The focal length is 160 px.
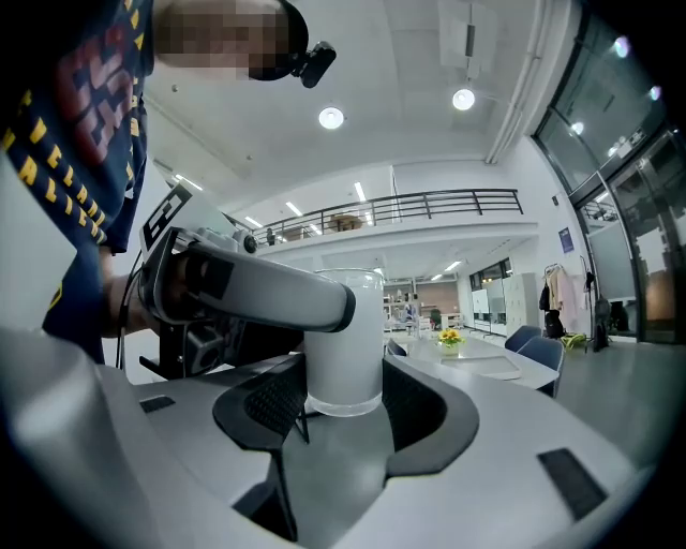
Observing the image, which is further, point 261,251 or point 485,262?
point 485,262

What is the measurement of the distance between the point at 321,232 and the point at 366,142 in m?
2.849

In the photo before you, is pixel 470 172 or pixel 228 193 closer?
pixel 470 172

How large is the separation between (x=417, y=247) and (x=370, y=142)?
317.7cm

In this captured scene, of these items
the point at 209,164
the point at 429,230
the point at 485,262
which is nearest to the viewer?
the point at 429,230

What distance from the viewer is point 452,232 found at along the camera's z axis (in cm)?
294.9

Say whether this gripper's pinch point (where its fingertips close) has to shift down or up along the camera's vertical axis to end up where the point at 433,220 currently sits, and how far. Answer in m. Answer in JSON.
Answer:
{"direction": "up", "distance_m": 1.209}

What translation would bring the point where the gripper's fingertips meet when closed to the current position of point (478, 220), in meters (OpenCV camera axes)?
(2.858, -1.231, 2.630)

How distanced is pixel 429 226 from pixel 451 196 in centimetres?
128.3

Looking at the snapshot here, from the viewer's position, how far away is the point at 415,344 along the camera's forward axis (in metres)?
1.333

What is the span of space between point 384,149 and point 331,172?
5.226 feet

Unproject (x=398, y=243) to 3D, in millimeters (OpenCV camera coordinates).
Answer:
(1138, -669, 3246)

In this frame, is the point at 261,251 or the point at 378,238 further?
the point at 261,251

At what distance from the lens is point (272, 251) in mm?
4020

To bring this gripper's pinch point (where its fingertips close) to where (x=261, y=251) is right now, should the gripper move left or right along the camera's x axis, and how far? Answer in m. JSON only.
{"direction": "left", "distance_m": 2.266}

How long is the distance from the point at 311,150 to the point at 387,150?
2167mm

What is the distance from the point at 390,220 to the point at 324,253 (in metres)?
1.806

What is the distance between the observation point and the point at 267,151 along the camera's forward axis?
3864 millimetres

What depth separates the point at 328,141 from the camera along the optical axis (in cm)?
370.0

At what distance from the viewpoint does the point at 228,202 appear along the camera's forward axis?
5.410m

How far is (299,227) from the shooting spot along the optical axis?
4336 mm

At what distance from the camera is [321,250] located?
12.114 feet

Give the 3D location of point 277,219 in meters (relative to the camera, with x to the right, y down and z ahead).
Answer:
(-3.257, -2.775, 7.343)

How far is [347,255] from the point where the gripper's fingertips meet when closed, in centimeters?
386.9

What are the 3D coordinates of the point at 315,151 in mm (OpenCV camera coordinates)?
(-823, -3654, 4033)

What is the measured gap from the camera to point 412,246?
3.378 meters

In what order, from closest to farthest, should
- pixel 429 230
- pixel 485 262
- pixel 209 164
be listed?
pixel 429 230, pixel 209 164, pixel 485 262
